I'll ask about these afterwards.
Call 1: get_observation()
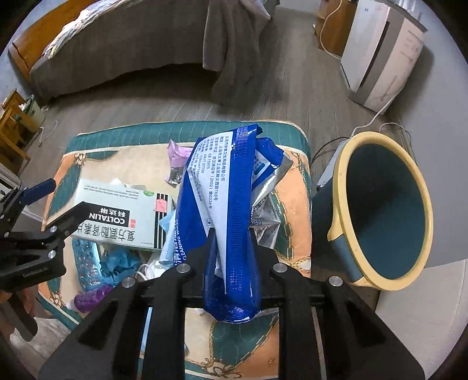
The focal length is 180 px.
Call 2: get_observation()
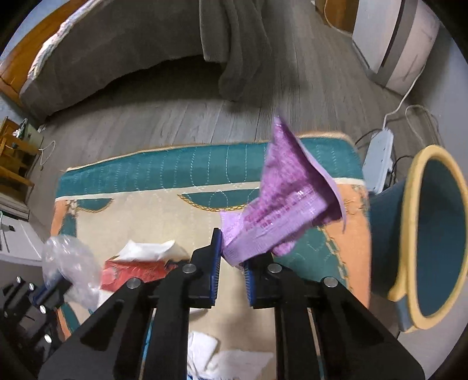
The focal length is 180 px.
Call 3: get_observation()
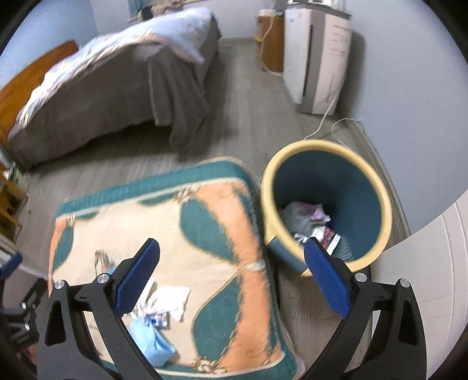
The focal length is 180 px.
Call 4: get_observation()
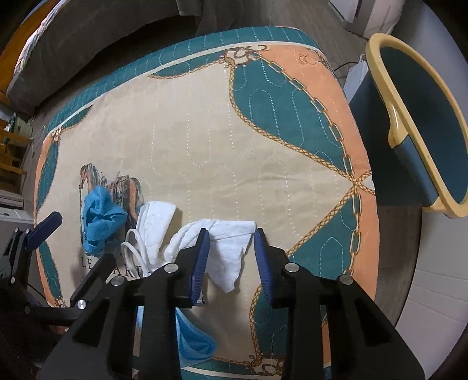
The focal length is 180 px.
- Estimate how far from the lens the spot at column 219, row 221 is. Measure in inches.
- Its depth is about 5.1 in.
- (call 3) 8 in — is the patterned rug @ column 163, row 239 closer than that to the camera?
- No.
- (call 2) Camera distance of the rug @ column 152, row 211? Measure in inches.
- About 7.5 in from the camera.
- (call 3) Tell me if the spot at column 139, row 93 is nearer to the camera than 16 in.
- No.
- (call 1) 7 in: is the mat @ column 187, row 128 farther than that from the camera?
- Yes.
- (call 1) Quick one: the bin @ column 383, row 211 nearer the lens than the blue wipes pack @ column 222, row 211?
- No.
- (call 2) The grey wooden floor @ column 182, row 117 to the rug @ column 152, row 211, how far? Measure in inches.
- approx 17.1 in
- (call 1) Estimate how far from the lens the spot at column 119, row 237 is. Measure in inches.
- It's 6.5 in away.
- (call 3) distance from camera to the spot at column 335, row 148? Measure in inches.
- Approximately 12.7 in.
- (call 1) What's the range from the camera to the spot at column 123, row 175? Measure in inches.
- I'd estimate 10.1 in.
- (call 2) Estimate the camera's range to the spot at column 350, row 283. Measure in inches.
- 5.2 in or so.
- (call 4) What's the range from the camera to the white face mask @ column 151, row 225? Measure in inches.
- Its depth is about 5.0 in.
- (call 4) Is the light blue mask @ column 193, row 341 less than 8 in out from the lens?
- Yes.
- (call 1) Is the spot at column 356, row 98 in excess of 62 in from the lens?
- No.
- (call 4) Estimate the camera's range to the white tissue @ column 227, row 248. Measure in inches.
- That's 4.8 in.
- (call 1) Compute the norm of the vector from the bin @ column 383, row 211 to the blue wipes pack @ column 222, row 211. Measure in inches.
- Looks like 16.6 in.
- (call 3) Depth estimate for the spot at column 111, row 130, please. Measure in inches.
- The depth is 27.0 in.
